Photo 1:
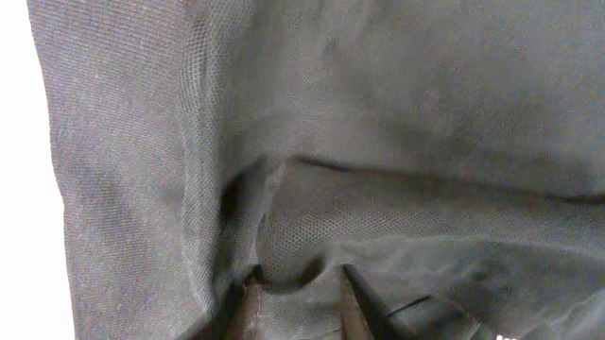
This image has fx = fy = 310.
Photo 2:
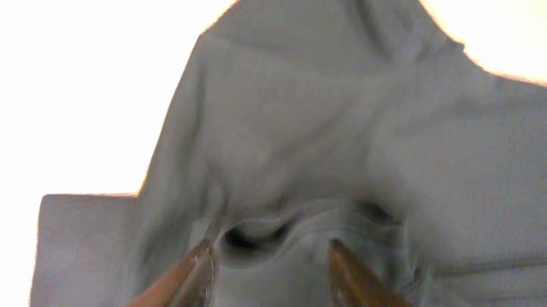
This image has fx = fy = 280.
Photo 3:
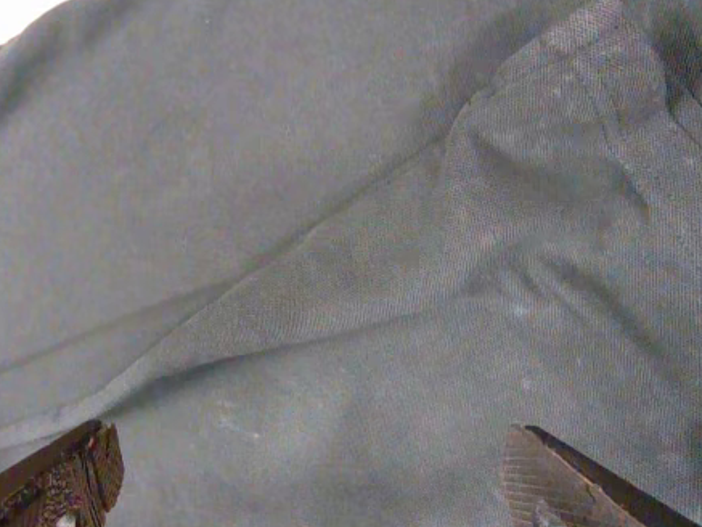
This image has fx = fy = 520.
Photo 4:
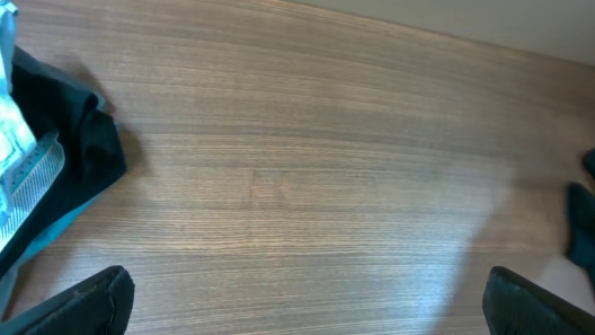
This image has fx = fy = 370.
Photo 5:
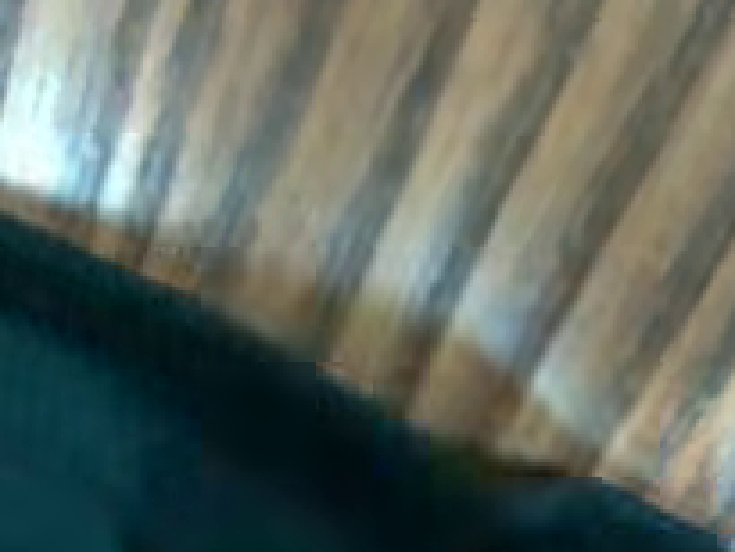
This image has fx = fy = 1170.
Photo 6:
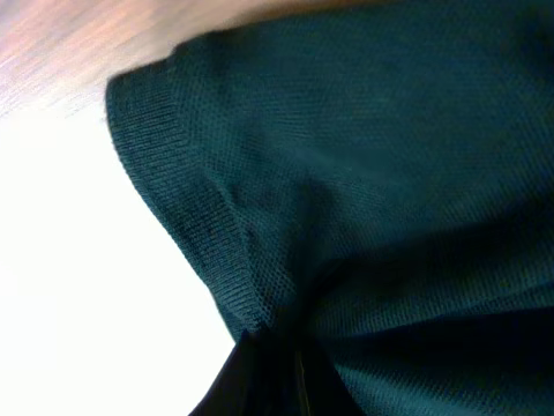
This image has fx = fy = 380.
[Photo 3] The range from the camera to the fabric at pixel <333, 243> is 21.0 centimeters.
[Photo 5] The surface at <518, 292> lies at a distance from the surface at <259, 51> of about 2.5 centimeters.
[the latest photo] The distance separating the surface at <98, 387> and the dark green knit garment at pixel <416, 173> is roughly 13.2 centimeters.
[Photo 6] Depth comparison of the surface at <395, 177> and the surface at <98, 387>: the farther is the surface at <98, 387>.
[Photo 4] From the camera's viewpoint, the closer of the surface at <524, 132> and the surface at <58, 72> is the surface at <58, 72>.
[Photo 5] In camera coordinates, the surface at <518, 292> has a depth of 8.2 centimeters.
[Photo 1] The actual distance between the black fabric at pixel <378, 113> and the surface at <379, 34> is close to 2.9 centimeters.
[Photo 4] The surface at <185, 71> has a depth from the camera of 47.2 centimeters.
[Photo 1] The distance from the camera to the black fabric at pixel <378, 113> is 11.9 centimeters.
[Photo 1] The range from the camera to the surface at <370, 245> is 12.3 centimeters.
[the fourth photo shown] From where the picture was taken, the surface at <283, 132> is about 48.3 centimeters away.
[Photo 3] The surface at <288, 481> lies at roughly 20.9 centimeters from the camera.
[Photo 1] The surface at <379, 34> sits 11.0 centimeters from the camera.
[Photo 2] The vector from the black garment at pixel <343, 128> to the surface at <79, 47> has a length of 17.9 centimeters.
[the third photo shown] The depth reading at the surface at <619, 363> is 17.5 centimeters.
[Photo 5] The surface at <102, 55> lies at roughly 7.4 centimeters from the camera.
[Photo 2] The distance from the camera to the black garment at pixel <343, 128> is 20.8 centimeters.
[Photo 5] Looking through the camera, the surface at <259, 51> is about 7.3 centimeters away.
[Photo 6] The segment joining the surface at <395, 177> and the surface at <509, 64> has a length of 3.4 centimeters.
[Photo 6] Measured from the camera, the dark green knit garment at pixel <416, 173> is 9.3 centimeters away.
